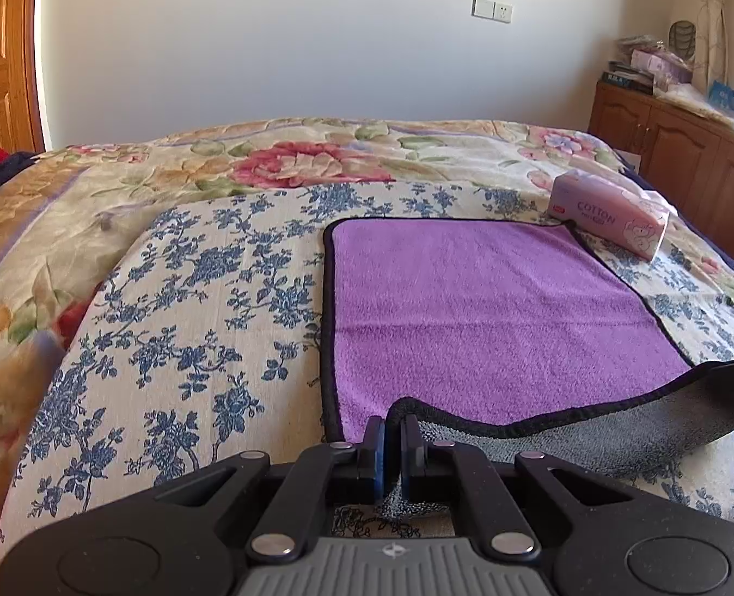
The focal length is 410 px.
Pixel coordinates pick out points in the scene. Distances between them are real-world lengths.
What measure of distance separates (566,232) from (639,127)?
139.1 cm

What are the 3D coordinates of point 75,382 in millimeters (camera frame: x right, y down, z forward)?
(-202, 52, 221)

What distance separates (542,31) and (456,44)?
1.342ft

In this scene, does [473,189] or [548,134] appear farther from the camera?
[548,134]

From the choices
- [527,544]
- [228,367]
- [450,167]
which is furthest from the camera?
[450,167]

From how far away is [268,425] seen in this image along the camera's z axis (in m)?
0.208

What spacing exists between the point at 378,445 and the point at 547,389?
6.51 inches

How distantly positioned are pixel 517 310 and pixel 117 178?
675mm

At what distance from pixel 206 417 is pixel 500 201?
45.0 cm

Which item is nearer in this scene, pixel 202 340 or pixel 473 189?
pixel 202 340

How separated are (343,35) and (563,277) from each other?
56.83 inches

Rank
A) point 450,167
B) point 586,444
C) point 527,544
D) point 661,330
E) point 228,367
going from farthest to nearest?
point 450,167 > point 661,330 > point 228,367 > point 586,444 > point 527,544

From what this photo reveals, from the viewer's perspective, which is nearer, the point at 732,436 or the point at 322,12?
the point at 732,436

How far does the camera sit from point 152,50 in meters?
1.232

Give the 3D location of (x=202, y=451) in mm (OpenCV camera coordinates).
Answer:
(-88, 78, 190)

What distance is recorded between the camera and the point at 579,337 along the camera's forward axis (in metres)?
0.274

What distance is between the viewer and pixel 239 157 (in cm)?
68.6

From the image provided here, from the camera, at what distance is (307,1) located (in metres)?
1.235

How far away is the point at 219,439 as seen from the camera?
0.197 m

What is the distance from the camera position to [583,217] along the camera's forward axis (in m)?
0.452

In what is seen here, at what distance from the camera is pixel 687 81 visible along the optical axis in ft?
3.742

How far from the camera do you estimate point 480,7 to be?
1.298m

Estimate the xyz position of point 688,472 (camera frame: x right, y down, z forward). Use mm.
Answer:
(196, 103, 172)
